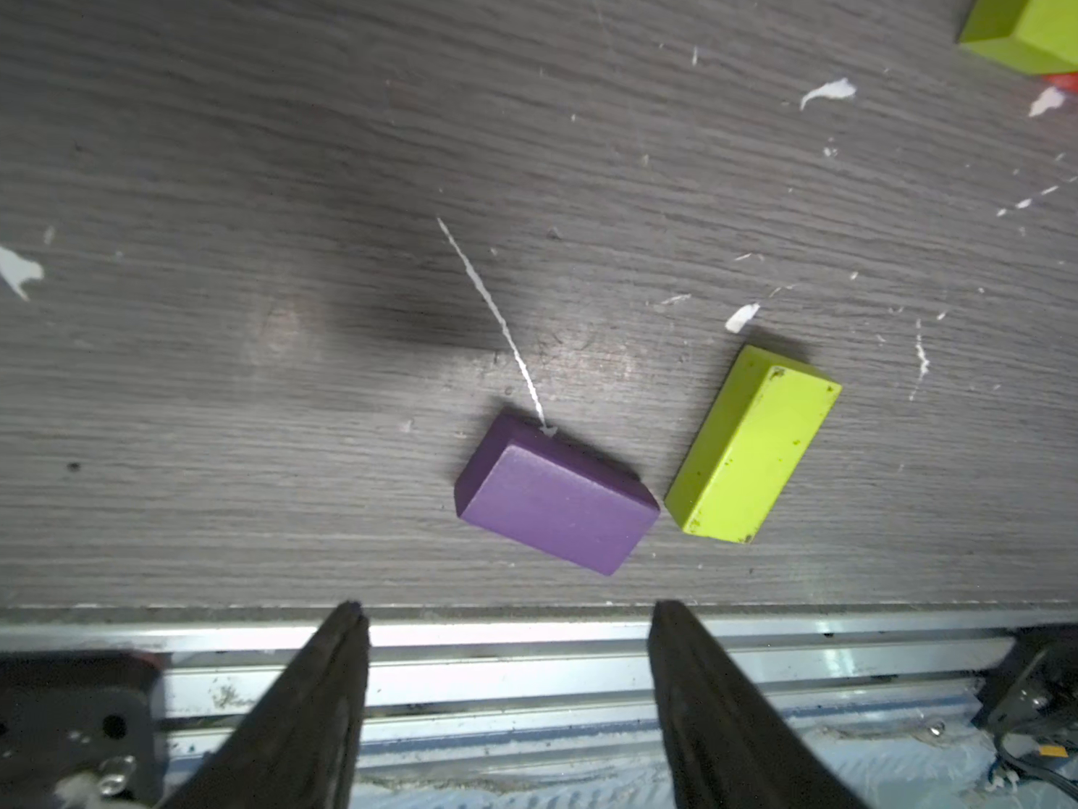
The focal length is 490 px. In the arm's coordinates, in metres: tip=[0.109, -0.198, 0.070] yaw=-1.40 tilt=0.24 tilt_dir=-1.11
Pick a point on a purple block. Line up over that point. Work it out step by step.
Purple block: at (533, 490)
Spot straight below the gripper: (456, 452)
Error right in the picture ≈ 0.020 m
Error up in the picture ≈ -0.007 m
Picture right, in the arm's axes = (cos(yaw), sin(yaw)) = (cos(-1.40), sin(-1.40)) = (0.170, -0.985)
Picture up, in the arm's axes = (-sin(yaw), cos(yaw)) = (0.985, 0.170)
Move = error right · picture right + error up · picture up = 0.020 · (0.170, -0.985) + (-0.007) · (0.985, 0.170) = (-0.003, -0.021) m
Goal = tip + move = (0.109, -0.198) + (-0.003, -0.021) = (0.106, -0.219) m
Length of the move = √((-0.003)² + (-0.021)²) = 0.021 m
Already lined up (within 0.02 m)? 0.021 ≥ 0.02, so no
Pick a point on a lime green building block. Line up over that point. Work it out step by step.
Lime green building block: at (774, 403)
Spot straight below the gripper: (456, 452)
Error right in the picture ≈ 0.096 m
Error up in the picture ≈ 0.013 m
Picture right, in the arm's axes = (cos(yaw), sin(yaw)) = (cos(-1.40), sin(-1.40)) = (0.170, -0.985)
Picture up, in the arm's axes = (-sin(yaw), cos(yaw)) = (0.985, 0.170)
Move = error right · picture right + error up · picture up = 0.096 · (0.170, -0.985) + 0.013 · (0.985, 0.170) = (0.029, -0.092) m
Goal = tip + move = (0.109, -0.198) + (0.029, -0.092) = (0.138, -0.290) m
Length of the move = √(0.029² + (-0.092)²) = 0.096 m
Already lined up (within 0.02 m)? 0.096 ≥ 0.02, so no
